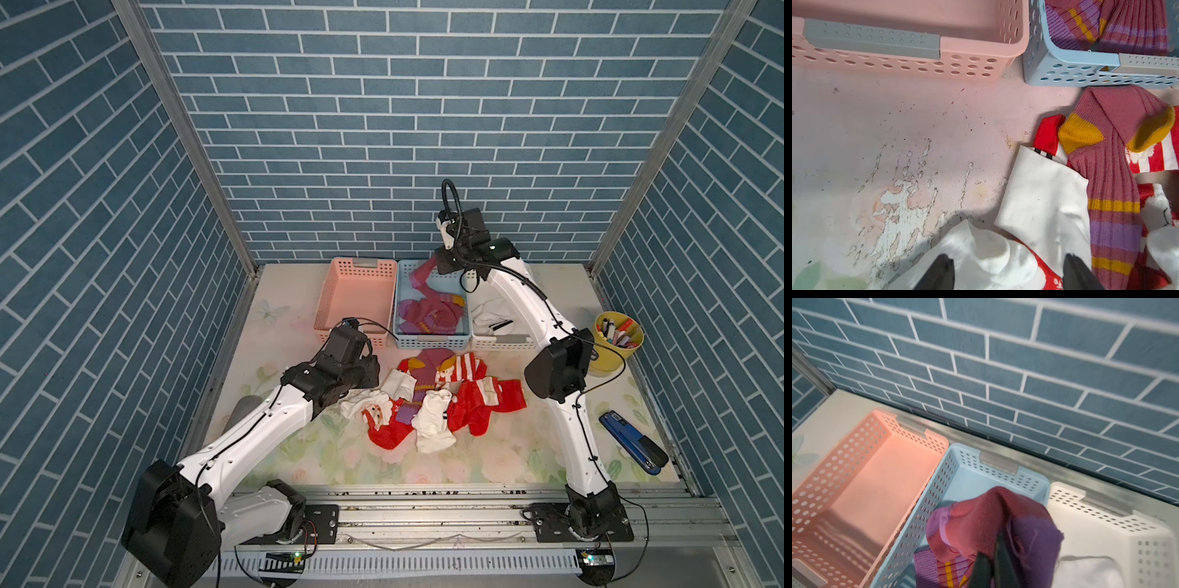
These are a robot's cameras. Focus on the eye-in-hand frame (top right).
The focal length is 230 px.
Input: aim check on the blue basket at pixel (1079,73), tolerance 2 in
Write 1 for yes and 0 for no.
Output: 0
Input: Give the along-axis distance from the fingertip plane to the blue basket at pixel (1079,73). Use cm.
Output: I'd say 17.0 cm.
